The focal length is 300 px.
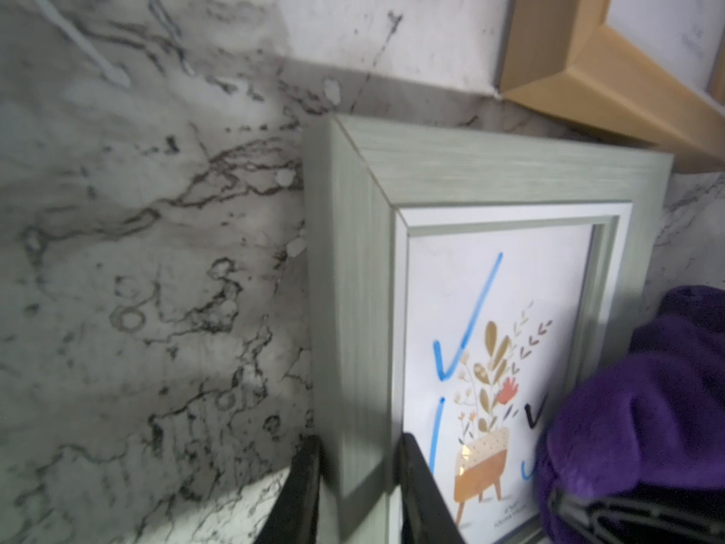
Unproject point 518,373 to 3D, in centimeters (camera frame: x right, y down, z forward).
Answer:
(5.9, 3.6, 11.9)

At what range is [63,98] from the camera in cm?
5.5

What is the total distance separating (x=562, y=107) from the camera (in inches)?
4.13

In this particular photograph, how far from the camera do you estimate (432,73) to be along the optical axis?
0.09m

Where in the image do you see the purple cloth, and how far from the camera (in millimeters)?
[659, 423], 115 millimeters

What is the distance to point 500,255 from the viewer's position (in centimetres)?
10.1

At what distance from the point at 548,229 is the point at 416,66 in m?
0.07

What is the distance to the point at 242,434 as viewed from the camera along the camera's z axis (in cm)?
8.4

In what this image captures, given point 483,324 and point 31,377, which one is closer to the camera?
point 31,377

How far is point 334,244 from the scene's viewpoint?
6.9 centimetres

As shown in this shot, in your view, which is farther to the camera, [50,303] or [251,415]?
[251,415]

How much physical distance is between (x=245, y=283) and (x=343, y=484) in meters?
0.06

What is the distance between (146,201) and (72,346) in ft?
0.11

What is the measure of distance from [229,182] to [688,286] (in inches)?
10.13

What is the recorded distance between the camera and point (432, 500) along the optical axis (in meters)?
0.07

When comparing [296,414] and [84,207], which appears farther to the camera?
[296,414]

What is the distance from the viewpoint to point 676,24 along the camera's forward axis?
0.12 meters

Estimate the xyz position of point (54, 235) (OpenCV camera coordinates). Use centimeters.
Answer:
(-6.2, -0.7, 5.8)
